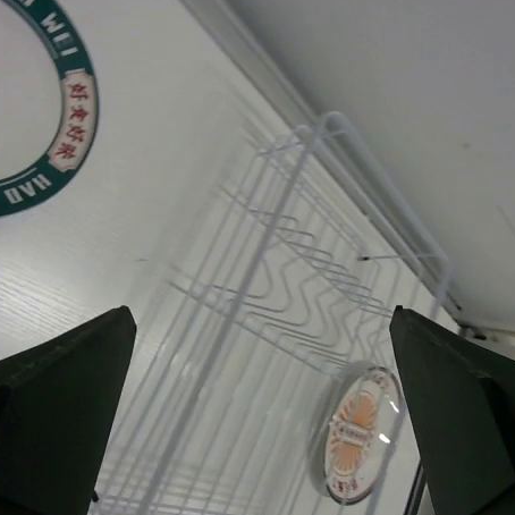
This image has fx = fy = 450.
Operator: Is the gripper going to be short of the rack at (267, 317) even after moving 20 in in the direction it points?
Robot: no
